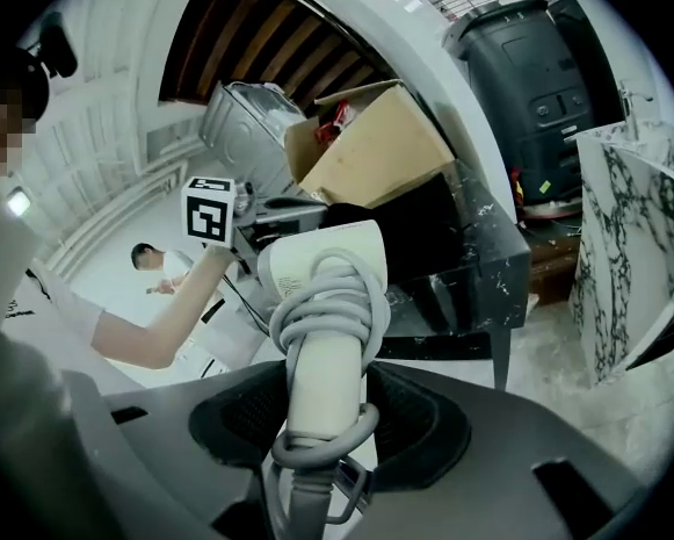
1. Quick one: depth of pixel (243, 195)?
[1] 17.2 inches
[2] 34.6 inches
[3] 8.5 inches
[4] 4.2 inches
3
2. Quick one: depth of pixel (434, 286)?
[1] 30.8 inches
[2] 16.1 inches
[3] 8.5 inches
3
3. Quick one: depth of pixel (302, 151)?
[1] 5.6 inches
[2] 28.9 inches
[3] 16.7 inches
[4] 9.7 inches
2
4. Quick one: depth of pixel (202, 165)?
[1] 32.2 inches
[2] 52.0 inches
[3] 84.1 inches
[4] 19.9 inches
3
